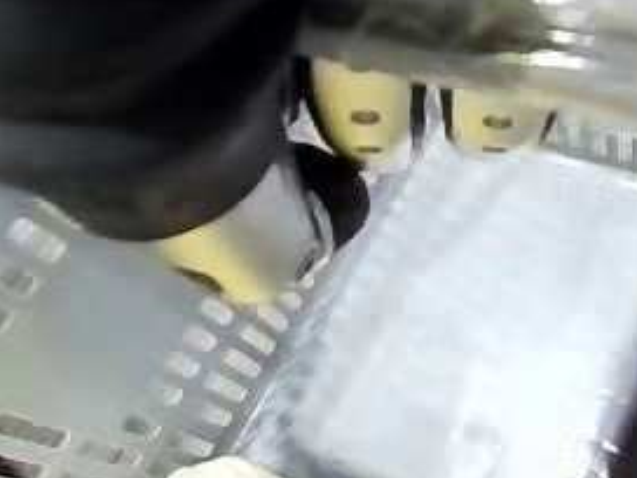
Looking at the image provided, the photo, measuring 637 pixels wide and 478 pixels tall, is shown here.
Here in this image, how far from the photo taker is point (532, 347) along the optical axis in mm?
325

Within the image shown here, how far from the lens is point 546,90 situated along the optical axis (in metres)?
0.067

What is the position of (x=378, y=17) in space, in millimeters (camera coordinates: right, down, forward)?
(6, -23, 72)

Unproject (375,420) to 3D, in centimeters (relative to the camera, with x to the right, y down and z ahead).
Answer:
(2.8, 8.6, 34.1)

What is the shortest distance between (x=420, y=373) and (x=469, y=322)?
0.112 feet

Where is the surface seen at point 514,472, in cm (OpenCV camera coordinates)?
(8.6, 10.1, 30.9)

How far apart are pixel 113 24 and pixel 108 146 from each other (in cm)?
1.8

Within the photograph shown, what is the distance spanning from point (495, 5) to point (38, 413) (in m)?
0.266

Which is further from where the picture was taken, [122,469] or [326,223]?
[122,469]

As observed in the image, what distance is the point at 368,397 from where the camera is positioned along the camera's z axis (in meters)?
0.347

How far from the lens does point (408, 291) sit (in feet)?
1.174

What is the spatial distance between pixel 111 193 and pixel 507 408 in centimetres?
27.3

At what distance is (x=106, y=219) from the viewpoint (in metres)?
0.092

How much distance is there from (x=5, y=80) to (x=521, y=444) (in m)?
0.292

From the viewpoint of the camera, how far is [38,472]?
0.293 meters

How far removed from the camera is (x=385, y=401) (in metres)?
0.343

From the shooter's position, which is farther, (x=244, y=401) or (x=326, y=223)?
(x=244, y=401)

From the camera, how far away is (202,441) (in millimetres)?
342

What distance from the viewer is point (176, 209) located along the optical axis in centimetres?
9.2

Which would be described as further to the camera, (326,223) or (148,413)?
(148,413)

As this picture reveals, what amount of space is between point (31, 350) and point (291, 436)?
0.132m
